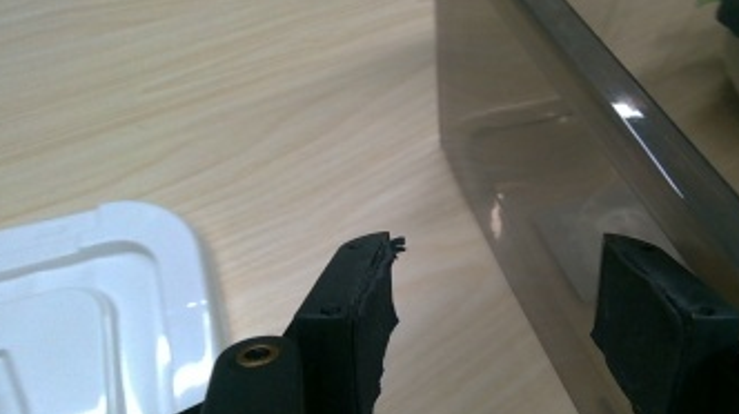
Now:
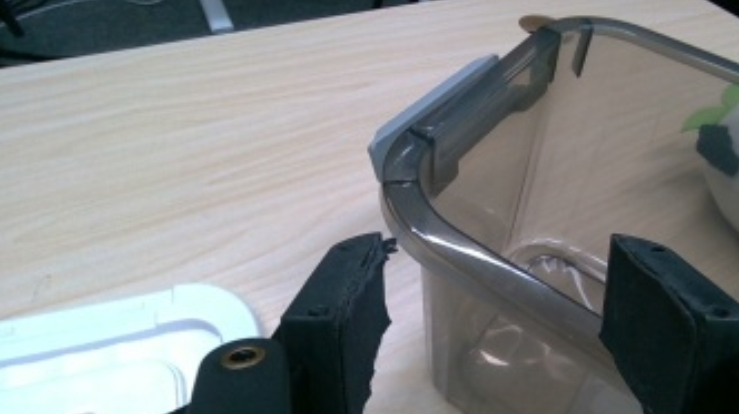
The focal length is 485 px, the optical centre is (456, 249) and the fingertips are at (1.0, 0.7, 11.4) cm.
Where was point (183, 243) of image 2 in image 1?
[115, 159]
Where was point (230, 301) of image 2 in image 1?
[168, 220]
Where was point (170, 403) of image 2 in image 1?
[97, 337]
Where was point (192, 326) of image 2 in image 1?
[122, 249]
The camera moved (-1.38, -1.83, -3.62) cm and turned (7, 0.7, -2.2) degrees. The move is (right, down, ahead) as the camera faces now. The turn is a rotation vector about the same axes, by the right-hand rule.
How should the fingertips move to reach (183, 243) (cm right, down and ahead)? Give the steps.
In image 1: (115, 159)
Lens distortion: small
With the camera's turn undone = (115, 159) rotated by (-7, -0.7, 2.2) degrees = (114, 206)
Parallax in x = 114 − 183 = -69 px
Pixels from centre = 114 − 456 = -342 px
Depth = (focal length × move right − pixels from centre × move ahead) / parallax = (485 × (-1.38) − (-342) × (-3.62)) / (-69) = (-669.3 − 1238.04) / (-69) = -1907.34 / (-69) = 27.6 cm
Right of the camera = (x − centre x) × depth / focal length = (183 − 456) × 27.6 / 485 = -15.5 cm
Down from the camera = (y − centre y) × depth / focal length = (243 − 249) × 27.6 / 485 = -0.3 cm
Offset = (right, down, depth) − fingertips = (-15.5, -0.3, 27.6) − (1.0, 0.7, 11.4) = (-16.5, -1.0, 16.2) cm
Would closing now pinch that exact spot? no
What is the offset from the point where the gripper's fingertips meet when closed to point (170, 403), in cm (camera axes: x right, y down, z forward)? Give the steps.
In image 1: (97, 337)
Lens distortion: small
With the camera's turn undone = (97, 337) rotated by (-7, -0.7, 2.2) degrees = (73, 386)
Parallax in x = 73 − 170 = -97 px
Pixels from centre = 73 − 456 = -383 px
Depth = (focal length × move right − pixels from centre × move ahead) / parallax = (485 × (-1.38) − (-383) × (-3.62)) / (-97) = (-669.3 − 1386.46) / (-97) = -2055.76 / (-97) = 21.2 cm
Right of the camera = (x − centre x) × depth / focal length = (170 − 456) × 21.2 / 485 = -12.5 cm
Down from the camera = (y − centre y) × depth / focal length = (403 − 249) × 21.2 / 485 = 6.7 cm
Offset = (right, down, depth) − fingertips = (-12.5, 6.7, 21.2) − (1.0, 0.7, 11.4) = (-13.5, 6.0, 9.8) cm
Would closing now pinch that exact spot? no
